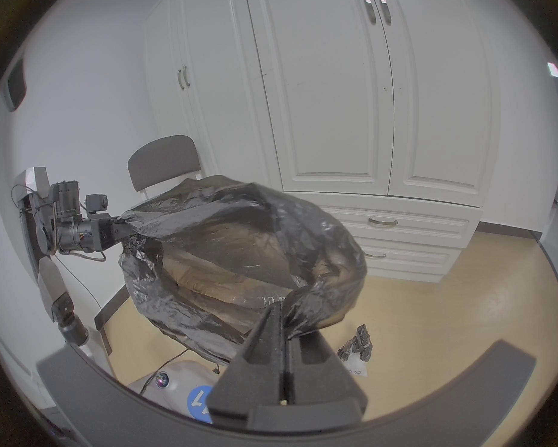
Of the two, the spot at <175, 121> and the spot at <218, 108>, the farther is the spot at <175, 121>.
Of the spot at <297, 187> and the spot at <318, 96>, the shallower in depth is the spot at <318, 96>.
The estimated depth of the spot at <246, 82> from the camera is 43 centimetres.
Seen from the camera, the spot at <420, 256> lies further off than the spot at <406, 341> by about 11 centimetres.
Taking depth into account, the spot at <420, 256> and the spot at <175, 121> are 135 centimetres apart.
